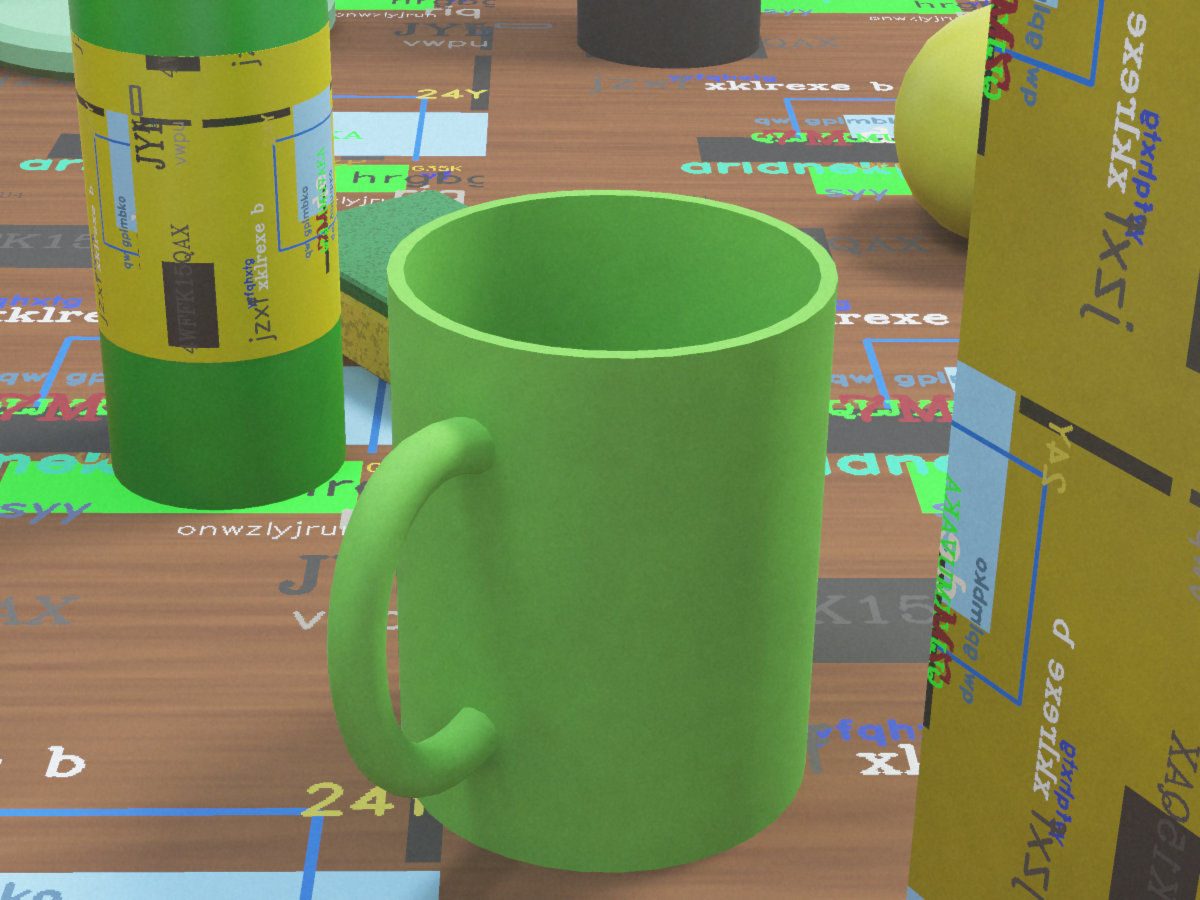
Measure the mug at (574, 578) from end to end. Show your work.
Physical span ≈ 13.4 cm
Edges: (555, 867), (600, 190)
Span in the image = √((600 − 555)² + (867 − 190)²) = 678 px
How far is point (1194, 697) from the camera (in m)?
0.318
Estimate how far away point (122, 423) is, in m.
0.547
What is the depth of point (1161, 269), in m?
0.305
